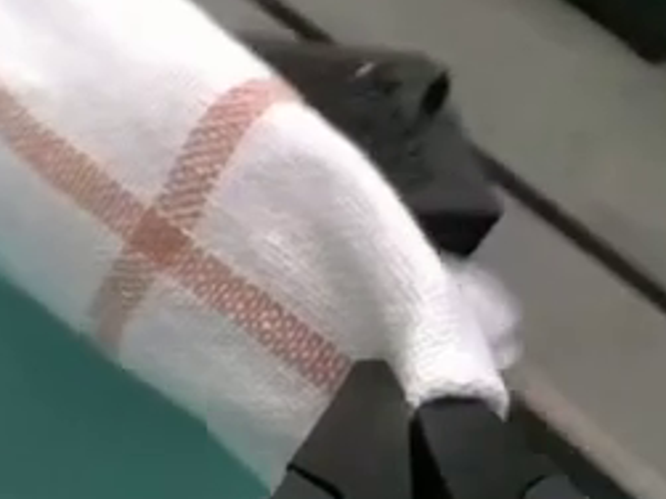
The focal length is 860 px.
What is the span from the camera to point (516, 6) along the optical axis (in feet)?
7.969

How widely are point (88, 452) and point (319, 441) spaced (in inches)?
9.84

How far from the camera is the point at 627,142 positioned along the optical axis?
7.062 ft

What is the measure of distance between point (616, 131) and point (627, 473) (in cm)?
100.2

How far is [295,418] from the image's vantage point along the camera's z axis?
0.122m

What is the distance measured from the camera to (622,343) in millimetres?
1659

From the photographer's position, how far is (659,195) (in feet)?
6.672

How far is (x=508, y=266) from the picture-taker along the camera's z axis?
169.9cm

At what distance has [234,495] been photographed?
317 millimetres

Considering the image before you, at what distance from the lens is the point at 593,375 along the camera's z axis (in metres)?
1.574

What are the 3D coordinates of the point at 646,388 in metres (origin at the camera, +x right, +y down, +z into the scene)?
(0.571, 0.255, 1.597)

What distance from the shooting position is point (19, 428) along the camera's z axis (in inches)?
12.05

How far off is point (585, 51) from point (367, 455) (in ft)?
8.108

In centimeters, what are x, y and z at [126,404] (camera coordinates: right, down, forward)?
(-8.0, 6.0, 32.7)

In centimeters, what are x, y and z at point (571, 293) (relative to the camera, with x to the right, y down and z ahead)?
(46.5, 8.6, 170.6)
